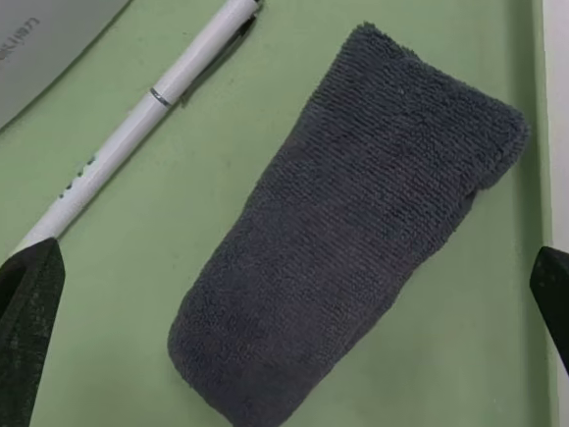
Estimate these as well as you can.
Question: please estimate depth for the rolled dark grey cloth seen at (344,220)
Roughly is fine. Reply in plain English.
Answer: From where the picture was taken, the rolled dark grey cloth seen at (344,220) is about 0.17m away.

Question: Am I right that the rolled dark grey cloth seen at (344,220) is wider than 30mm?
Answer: Yes

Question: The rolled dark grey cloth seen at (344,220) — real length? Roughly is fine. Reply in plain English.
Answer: The physical length of the rolled dark grey cloth seen at (344,220) comes to roughly 0.12m.

